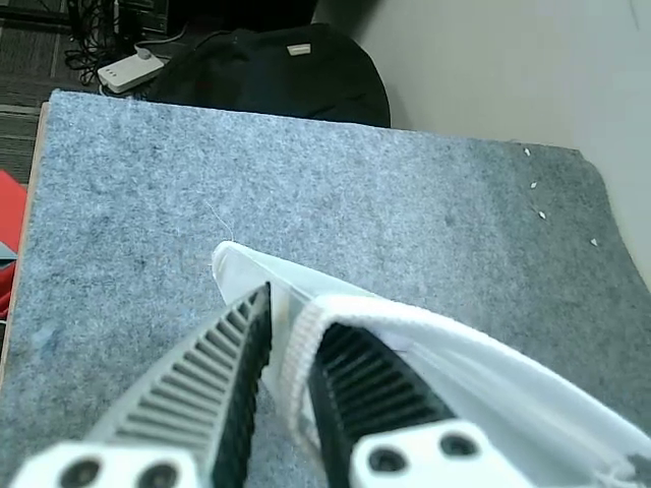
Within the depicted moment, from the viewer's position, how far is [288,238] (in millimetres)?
424

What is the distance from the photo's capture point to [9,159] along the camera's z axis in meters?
1.288

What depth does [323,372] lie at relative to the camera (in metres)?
0.109

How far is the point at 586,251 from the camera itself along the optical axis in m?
0.541

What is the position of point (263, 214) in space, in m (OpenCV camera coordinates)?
(-0.058, -0.030, 0.430)

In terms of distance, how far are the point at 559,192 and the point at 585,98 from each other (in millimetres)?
163

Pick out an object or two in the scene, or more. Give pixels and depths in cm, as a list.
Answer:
- pale wall (509,71): 77.6 cm
- power strip (130,69): 145.7 cm
- black bag (276,76): 89.0 cm

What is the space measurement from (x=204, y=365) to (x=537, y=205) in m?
0.541

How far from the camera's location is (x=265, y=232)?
0.420 metres

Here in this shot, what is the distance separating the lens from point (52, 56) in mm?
1515

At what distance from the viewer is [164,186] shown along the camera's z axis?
41.3 centimetres

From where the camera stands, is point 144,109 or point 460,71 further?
point 460,71

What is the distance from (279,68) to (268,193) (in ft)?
1.802

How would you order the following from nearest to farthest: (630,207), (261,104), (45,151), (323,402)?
(323,402), (45,151), (630,207), (261,104)

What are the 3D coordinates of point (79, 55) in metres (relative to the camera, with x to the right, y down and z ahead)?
(-0.827, -0.642, 1.550)

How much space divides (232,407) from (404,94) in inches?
43.94

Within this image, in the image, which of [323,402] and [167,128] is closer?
[323,402]

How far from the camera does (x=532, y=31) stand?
0.727 meters
